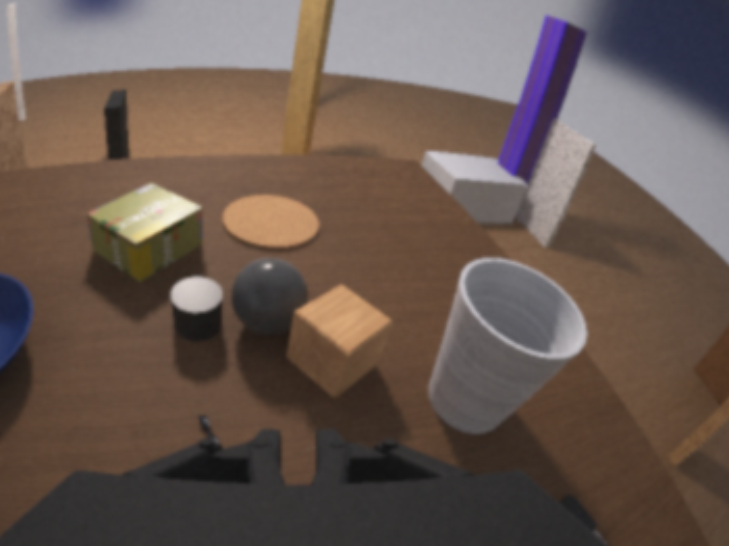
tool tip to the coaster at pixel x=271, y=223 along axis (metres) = 0.311
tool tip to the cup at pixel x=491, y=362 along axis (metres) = 0.093
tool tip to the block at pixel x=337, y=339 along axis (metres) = 0.135
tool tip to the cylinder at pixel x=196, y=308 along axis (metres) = 0.165
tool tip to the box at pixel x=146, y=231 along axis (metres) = 0.211
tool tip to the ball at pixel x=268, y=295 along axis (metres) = 0.159
